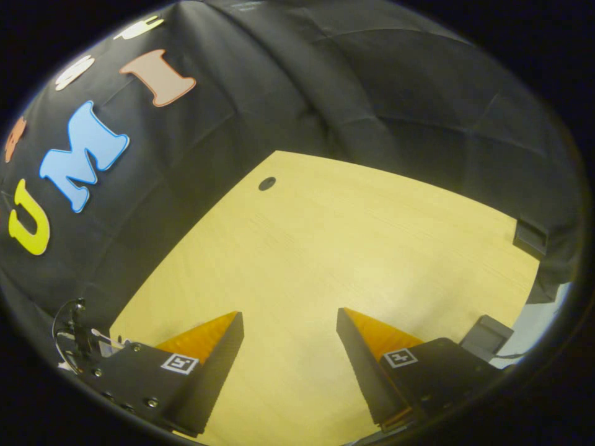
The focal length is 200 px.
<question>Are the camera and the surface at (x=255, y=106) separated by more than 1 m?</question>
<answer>Nope.</answer>
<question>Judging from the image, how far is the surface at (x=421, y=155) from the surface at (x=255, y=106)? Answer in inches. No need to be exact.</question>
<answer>26 in.</answer>
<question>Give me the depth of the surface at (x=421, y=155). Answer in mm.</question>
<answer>557 mm.</answer>
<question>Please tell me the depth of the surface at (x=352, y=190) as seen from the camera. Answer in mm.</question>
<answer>402 mm.</answer>
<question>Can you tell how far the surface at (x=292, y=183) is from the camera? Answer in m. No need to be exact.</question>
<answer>0.53 m.</answer>
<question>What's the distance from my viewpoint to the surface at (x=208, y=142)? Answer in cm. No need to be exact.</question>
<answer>63 cm.</answer>
